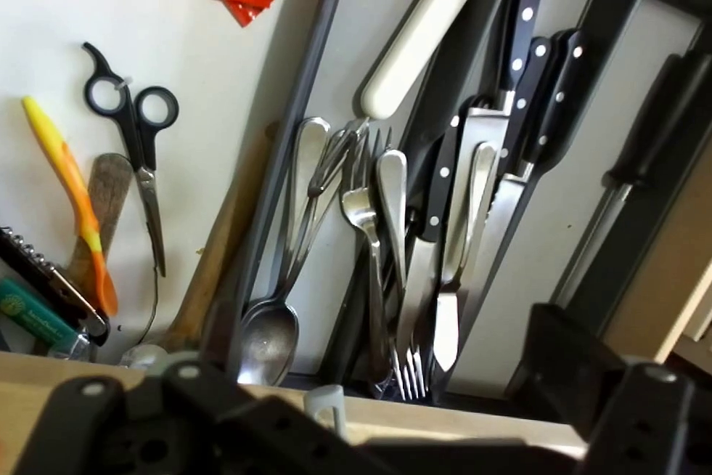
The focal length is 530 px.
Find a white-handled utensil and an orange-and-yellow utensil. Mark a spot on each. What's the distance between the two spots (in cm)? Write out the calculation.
White-handled utensil: pixel (411, 62), depth ≈ 36.7 cm
Orange-and-yellow utensil: pixel (66, 171), depth ≈ 36.6 cm
Difference in the image plane ≈ 24.9 cm
Depth difference = 36.7 − 36.6 = 0.1 cm
Distance = √(difference in the image plane² + depth difference²) = √(24.9² + 0.1²) = 24.9 cm
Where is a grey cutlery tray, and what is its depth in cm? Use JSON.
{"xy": [287, 131], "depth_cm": 37.1}
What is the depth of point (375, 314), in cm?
45.2
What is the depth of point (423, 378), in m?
0.492
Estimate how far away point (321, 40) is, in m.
0.364
